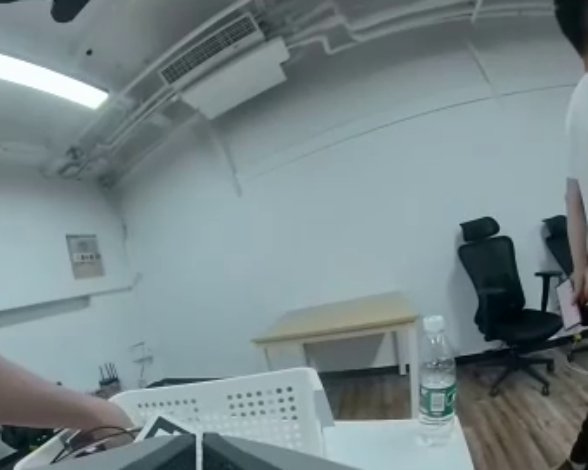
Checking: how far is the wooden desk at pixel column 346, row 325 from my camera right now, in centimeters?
156.5 centimeters

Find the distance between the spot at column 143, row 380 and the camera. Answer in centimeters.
271.2 centimeters

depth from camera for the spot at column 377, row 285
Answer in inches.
98.4 inches

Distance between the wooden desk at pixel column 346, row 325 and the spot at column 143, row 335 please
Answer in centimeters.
286.9 centimeters

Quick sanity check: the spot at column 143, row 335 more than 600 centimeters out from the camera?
No

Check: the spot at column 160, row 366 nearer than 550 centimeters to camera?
Yes

